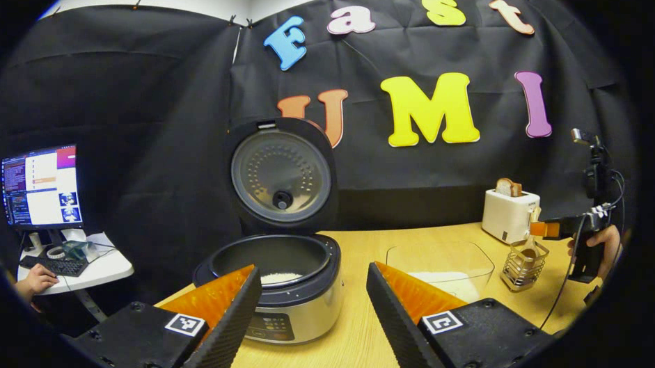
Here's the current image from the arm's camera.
(1) Depth to the rice cooker near (280, 292), please. [mm]
Solution: 218
(2) Give me the range from the camera to the spot at pixel (180, 94). [mm]
Solution: 736
(3) Which lies at the greater depth: the spot at pixel (500, 115) or the spot at pixel (285, 46)?
Solution: spot at pixel (285, 46)
(4) What is the direct line distance between the spot at pixel (330, 198) and the rice cooker near (280, 292)? [mm]
Solution: 202
